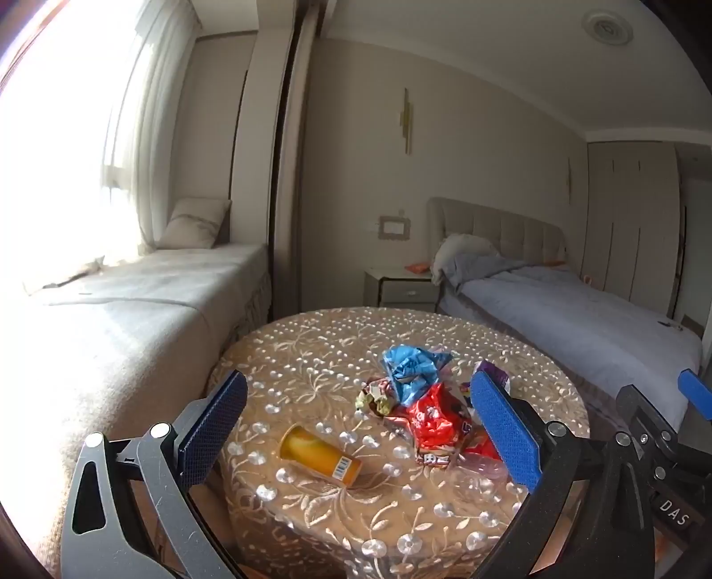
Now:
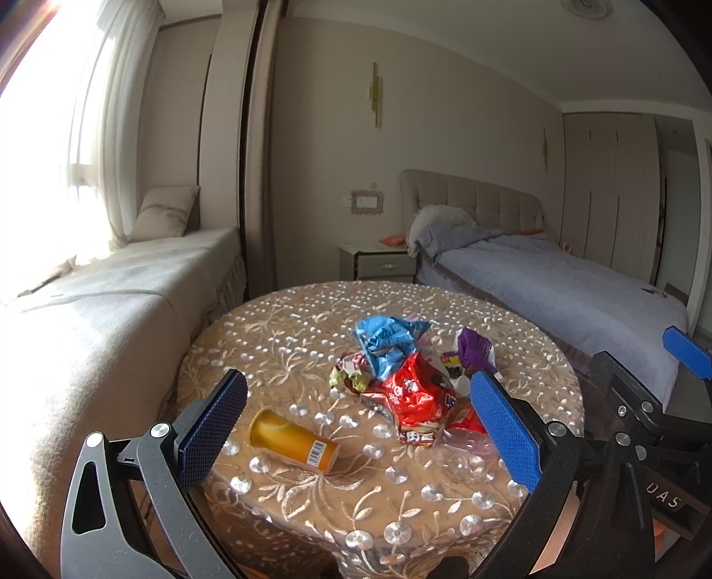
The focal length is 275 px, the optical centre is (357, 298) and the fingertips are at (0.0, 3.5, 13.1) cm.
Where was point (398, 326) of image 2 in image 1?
[423, 356]
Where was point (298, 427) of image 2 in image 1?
[325, 443]
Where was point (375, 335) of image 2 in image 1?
[402, 364]
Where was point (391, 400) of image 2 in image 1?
[413, 424]
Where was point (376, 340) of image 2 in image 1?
[402, 369]
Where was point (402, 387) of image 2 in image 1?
[424, 413]
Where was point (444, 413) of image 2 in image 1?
[460, 439]
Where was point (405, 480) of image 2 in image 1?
[419, 497]
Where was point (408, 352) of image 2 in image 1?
[431, 381]
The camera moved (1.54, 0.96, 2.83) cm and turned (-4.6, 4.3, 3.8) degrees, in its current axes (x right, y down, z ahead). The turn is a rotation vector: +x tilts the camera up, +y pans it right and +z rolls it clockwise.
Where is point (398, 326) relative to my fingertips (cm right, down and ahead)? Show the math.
Match in image 1: (423, 356)
Lens distortion: small
Corrected for the turn = (423, 356) rotated by (4.6, -4.3, -3.8) degrees = (404, 329)
Disparity in x = 404 − 398 = 6 px, too small to triangulate
Depth ≈ 34.2 cm
Right of the camera = (x − centre x) × depth / focal length = (398 − 357) × 34.2 / 275 = 5.1 cm
Down from the camera = (y − centre y) × depth / focal length = (326 − 298) × 34.2 / 275 = 3.5 cm
Offset = (right, down, depth) − fingertips = (5.1, 3.5, 34.2) − (0.0, 3.5, 13.1) = (5.1, 0.0, 21.1) cm
If I closed now, would that point be between the fingertips? no
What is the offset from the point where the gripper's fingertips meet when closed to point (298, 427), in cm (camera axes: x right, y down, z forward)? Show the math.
Match in image 1: (325, 443)
Lens distortion: too large to triangulate
Depth ≈ 25.6 cm
Right of the camera ≈ -6.1 cm
Down from the camera ≈ 13.3 cm
Offset = (right, down, depth) − fingertips = (-6.1, 13.3, 25.6) − (0.0, 3.5, 13.1) = (-6.1, 9.8, 12.5) cm
If I closed now, would that point be between the fingertips? no
